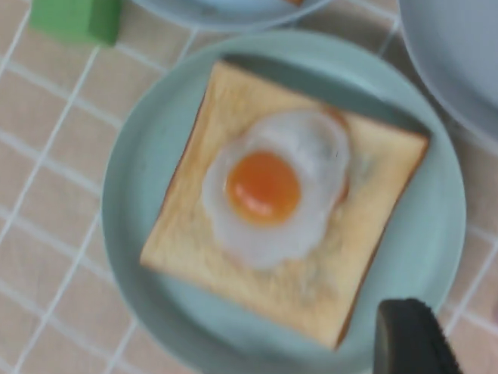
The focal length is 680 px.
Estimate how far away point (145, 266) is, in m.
0.378
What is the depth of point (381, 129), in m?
0.334
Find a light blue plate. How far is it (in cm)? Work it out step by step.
Location: (245, 352)
Edge pixels: (149, 330), (414, 87)
Span in the image = sqrt((414 - 149)^2 + (330 - 87)^2) = 360 px
Actual span ≈ 18.4 cm
Distance = focal length * actual span / span in the image = 680 * 18.4 / 360 = 34.8 cm
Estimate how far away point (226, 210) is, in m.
0.351
